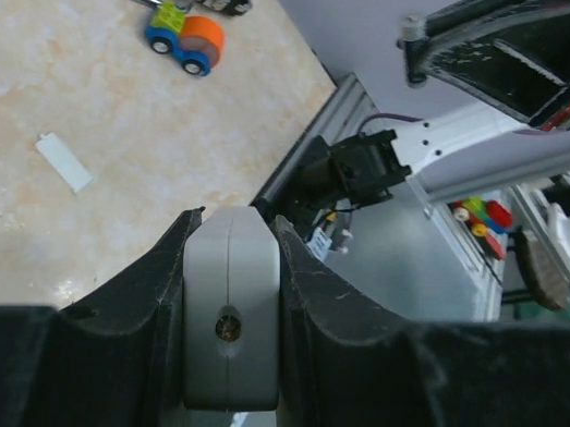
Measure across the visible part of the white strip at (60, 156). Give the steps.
Actual size ~ 6.1 cm
Endpoints: (42, 136), (85, 185)
Apparent size = sqrt((85 - 42)**2 + (185 - 136)**2) = 65 px
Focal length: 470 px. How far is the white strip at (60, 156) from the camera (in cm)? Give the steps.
Depth = focal length * actual size / apparent size = 470 * 6.1 / 65 = 44.1 cm
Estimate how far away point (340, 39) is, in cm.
85.5
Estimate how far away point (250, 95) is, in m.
0.67
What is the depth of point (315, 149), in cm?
72.3
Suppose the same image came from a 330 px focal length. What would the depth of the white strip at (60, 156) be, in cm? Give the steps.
Depth = focal length * actual size / apparent size = 330 * 6.1 / 65 = 31.0 cm
